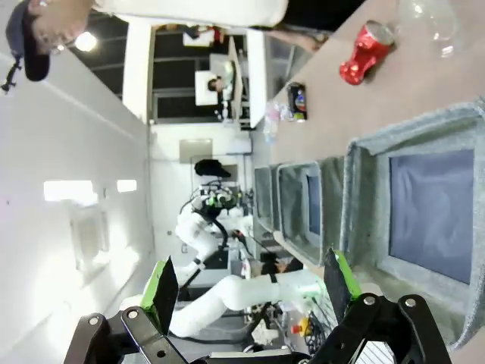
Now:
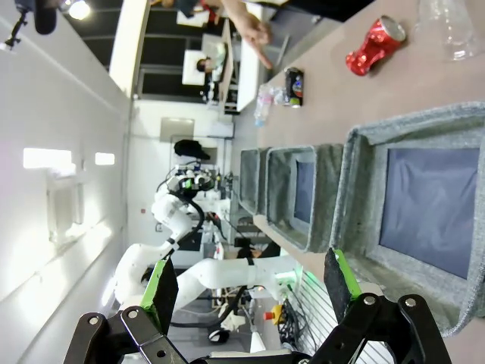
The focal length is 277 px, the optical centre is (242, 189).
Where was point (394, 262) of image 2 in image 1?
[404, 272]
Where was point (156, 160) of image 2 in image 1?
[178, 182]
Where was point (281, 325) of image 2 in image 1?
[308, 337]
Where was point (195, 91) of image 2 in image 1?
[210, 111]
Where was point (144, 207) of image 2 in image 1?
[170, 229]
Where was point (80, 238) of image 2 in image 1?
[108, 265]
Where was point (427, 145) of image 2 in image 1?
[425, 151]
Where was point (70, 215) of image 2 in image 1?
[96, 243]
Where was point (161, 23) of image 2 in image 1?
[169, 47]
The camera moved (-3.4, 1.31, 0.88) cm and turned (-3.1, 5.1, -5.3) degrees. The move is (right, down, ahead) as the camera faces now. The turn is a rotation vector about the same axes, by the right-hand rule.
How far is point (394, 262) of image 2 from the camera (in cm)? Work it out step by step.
In image 1: (404, 272)
Lens distortion: too large to triangulate
Depth by eye ≈ 37.0 cm
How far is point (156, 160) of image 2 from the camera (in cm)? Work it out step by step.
In image 1: (178, 182)
Lens distortion: small
Without the rotation = (178, 182) rotated by (3.1, -5.1, 5.3) degrees = (153, 159)
Shift in x = 153 - 156 = -3 px, too small to triangulate
Depth by eye ≈ 600.8 cm
